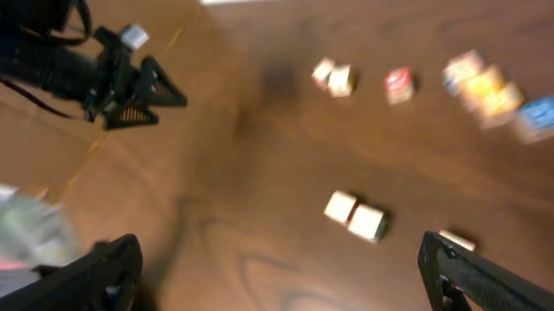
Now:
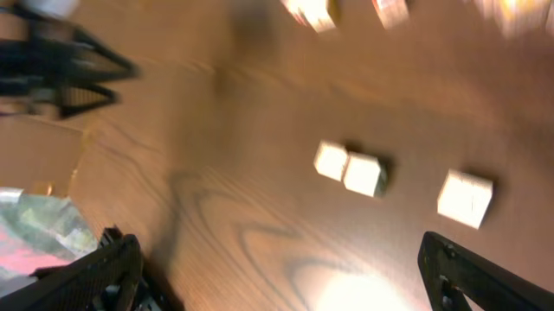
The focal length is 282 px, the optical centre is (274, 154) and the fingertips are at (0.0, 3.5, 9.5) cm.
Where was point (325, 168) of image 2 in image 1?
[331, 211]
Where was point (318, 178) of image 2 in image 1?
[324, 219]
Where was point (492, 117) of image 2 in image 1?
[474, 189]
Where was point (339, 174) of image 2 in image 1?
[345, 219]
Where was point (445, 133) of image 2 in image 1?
[437, 196]
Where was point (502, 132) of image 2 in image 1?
[481, 202]
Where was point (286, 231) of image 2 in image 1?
[288, 264]
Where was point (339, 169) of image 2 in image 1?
[346, 214]
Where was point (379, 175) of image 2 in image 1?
[380, 223]
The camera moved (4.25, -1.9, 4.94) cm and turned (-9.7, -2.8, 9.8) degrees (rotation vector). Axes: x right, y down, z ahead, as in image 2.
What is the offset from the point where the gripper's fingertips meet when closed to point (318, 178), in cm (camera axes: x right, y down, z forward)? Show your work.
Same point in image 1: (324, 219)
Lens distortion: small
Without the rotation = (324, 219) rotated by (9.7, 2.8, -9.8) degrees = (343, 160)
Parallax in x = 343 - 318 = 25 px
Pixels from centre = 343 - 274 = 69 px
Depth = (focal length * move right - pixels from centre * move ahead) / parallax = (282 * 4.25 - 69 * 4.94) / 25 = (1198.5 - 340.86) / 25 = 857.64 / 25 = 34.3 cm
Right of the camera = (x - centre x) * depth / focal length = (318 - 274) * 34.3 / 282 = 5.4 cm
Down from the camera = (y - centre y) * depth / focal length = (178 - 154) * 34.3 / 282 = 2.9 cm
From the fingertips = (right, down, depth) - fingertips = (5.4, 2.9, 34.3) - (0.0, 3.5, 9.5) = (5.4, -0.6, 24.8) cm
Would the fingertips close on that exact spot? no
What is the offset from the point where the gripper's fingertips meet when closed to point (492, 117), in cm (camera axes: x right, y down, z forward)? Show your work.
Same point in image 1: (474, 189)
Lens distortion: small
Without the rotation = (474, 189) rotated by (9.7, 2.8, -9.8) degrees = (495, 105)
Parallax in y = 105 - 117 = -12 px
Pixels from centre = 105 - 154 = -49 px
Depth = (focal length * move down - pixels from centre * move ahead) / parallax = (282 * (-1.9) - (-49) * 4.94) / (-12) = (-535.8 - (-242.06)) / (-12) = -293.74 / (-12) = 24.5 cm
Right of the camera ~ 19.2 cm
Down from the camera ~ -3.3 cm
From the fingertips = (right, down, depth) - fingertips = (19.2, -3.3, 24.5) - (0.0, 3.5, 9.5) = (19.2, -6.8, 15.0) cm
Would the fingertips close on that exact spot? no
